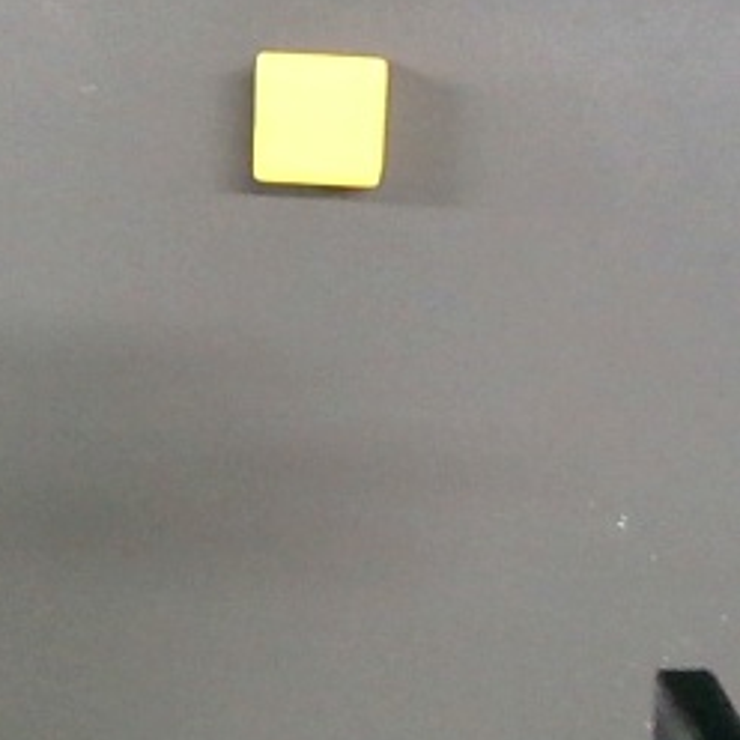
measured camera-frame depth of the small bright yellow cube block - 45.6 centimeters
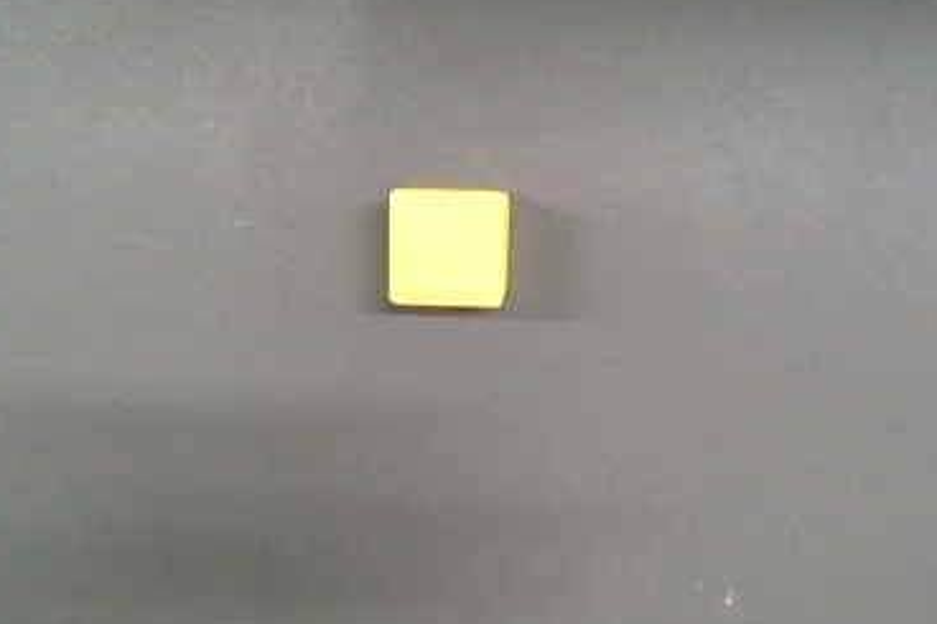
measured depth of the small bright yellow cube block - 43.3 centimeters
